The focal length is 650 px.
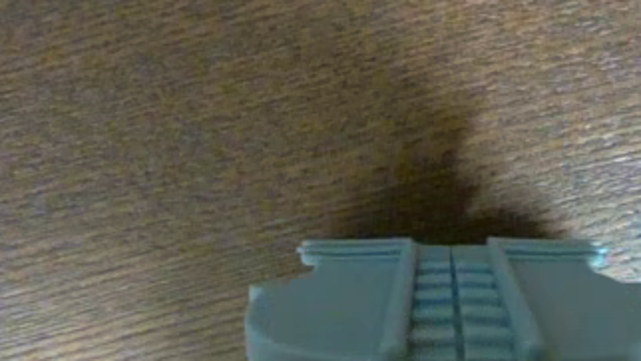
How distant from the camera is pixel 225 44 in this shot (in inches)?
4.86

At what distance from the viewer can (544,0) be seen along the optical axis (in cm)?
11.3

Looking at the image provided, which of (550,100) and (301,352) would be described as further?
(550,100)

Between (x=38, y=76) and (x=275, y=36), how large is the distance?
0.147 feet

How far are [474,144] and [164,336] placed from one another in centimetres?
7.2

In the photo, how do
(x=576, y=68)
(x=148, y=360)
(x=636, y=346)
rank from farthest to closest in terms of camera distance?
(x=148, y=360)
(x=576, y=68)
(x=636, y=346)

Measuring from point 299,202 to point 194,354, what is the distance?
3.8cm

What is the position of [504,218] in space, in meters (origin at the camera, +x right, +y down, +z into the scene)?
(0.035, 0.007, 0.119)

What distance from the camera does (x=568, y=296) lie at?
7.7cm

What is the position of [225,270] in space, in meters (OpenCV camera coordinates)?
(-0.018, 0.018, 0.130)

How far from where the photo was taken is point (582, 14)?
0.367ft

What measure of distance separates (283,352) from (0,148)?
0.09 metres

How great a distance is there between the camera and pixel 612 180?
115mm

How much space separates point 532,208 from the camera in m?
0.12

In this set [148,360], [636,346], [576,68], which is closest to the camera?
[636,346]

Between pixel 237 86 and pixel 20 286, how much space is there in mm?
59

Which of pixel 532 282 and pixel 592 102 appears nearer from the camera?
pixel 532 282

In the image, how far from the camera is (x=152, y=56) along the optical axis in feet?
0.41

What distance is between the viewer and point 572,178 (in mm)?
116

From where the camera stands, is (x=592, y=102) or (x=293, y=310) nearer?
(x=293, y=310)

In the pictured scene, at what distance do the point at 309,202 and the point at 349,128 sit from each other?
16 mm

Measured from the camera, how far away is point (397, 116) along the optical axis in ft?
0.39

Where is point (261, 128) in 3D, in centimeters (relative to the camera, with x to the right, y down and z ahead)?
(-1.0, -0.9, 12.5)
